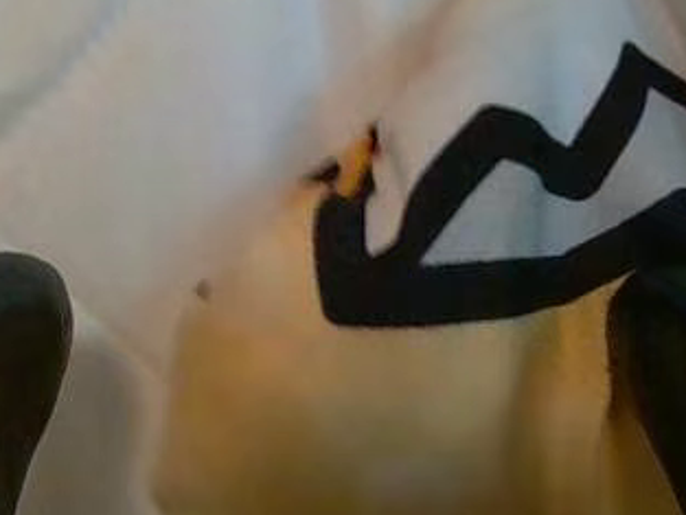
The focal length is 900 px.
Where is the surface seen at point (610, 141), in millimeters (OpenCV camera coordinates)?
(32, -14, 110)

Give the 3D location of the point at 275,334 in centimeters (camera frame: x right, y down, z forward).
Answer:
(-0.8, 0.9, 10.6)

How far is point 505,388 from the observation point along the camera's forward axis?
104 mm

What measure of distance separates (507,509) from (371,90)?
0.199 ft

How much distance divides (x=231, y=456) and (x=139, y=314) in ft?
0.08

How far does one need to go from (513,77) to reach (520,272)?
0.02 metres

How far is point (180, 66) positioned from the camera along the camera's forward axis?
0.427 feet

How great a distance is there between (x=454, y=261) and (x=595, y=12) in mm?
40

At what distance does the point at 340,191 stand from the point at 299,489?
3.5cm

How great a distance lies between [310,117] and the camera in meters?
0.13

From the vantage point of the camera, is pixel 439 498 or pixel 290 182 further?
pixel 290 182

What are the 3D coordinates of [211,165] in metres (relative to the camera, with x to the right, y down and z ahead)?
(-0.019, -0.013, 0.126)

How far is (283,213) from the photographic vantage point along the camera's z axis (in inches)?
4.70

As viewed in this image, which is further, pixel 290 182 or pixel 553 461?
pixel 290 182

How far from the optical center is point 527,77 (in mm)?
110

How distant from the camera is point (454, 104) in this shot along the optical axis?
0.11m

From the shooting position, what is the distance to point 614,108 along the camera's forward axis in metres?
0.11

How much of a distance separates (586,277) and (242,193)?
1.86 inches

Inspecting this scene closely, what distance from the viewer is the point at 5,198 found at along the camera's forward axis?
0.12 m

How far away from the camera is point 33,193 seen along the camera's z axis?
12.3 cm
